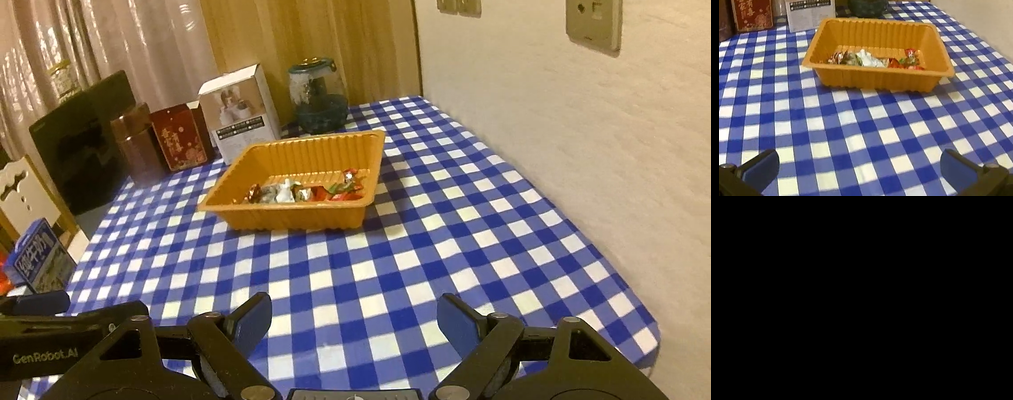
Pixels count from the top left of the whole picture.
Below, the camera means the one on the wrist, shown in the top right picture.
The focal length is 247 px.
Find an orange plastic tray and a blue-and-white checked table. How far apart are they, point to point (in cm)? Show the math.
Orange plastic tray: at (879, 80), depth ≈ 45.7 cm
Blue-and-white checked table: at (833, 119), depth ≈ 41.8 cm
Difference in the image plane ≈ 10.7 cm
Depth difference = 45.7 − 41.8 = 3.9 cm
Straight-line distance = √(difference in the image plane² + depth difference²) = √(10.7² + 3.9²) = 11.4 cm
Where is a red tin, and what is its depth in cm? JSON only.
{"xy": [750, 5], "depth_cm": 60.2}
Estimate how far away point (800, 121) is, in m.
0.412
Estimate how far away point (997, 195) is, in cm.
7.5
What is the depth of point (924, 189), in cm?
31.4
